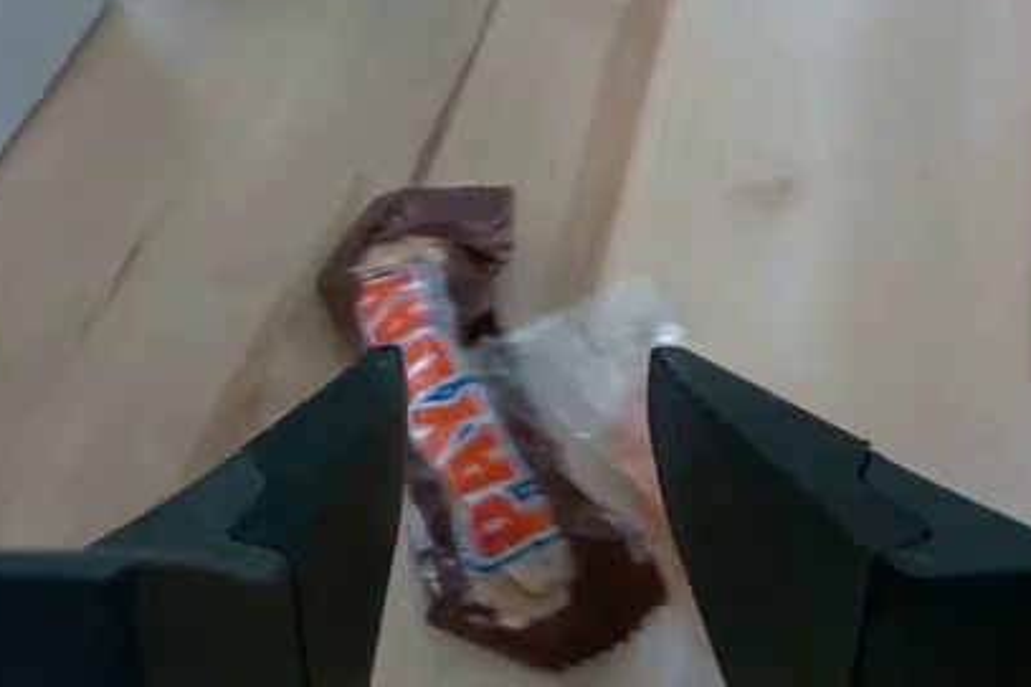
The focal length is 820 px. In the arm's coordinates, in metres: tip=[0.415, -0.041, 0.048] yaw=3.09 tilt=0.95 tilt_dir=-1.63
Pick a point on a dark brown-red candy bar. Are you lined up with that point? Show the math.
Dark brown-red candy bar: at (553, 622)
Going straight down, the gripper lands at: (518, 446)
Gap right in the image ≈ 0.005 m
Gap up in the image ≈ -0.024 m
Image right, in the arm's axes = (cos(yaw), sin(yaw)) = (cos(3.09), sin(3.09)) = (-0.999, 0.052)
Image up, in the arm's axes = (-sin(yaw), cos(yaw)) = (-0.052, -0.999)
Move = gap right × image right + gap up × image up = 0.005 × (-0.999, 0.052) + (-0.024) × (-0.052, -0.999) = (-0.004, 0.024) m
New position = tip + move = (0.415, -0.041) + (-0.004, 0.024) = (0.411, -0.017) m
Length of the move = √((-0.004)² + 0.024²) = 0.024 m
Lined up (within 0.02 m)? 0.024 ≥ 0.02, so no
